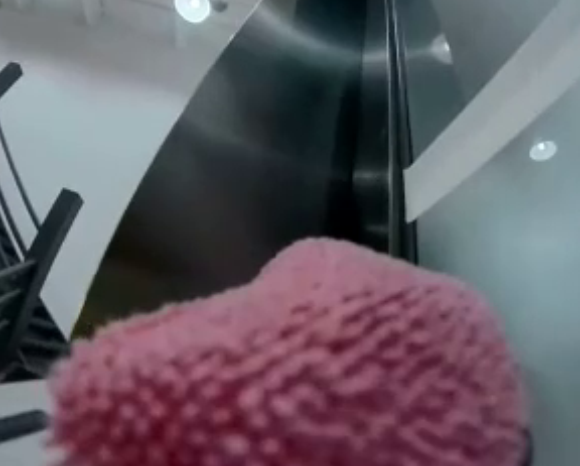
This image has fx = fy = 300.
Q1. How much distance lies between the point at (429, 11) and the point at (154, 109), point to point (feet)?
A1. 15.3

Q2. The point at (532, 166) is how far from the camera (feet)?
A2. 0.4

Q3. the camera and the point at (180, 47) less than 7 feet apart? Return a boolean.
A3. false

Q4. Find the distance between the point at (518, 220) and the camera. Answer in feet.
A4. 0.4

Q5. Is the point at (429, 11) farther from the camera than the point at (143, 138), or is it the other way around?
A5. point at (143, 138)

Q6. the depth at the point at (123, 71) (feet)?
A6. 13.5

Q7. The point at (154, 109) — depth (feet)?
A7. 13.5

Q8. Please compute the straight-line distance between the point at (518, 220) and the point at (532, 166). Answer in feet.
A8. 0.1

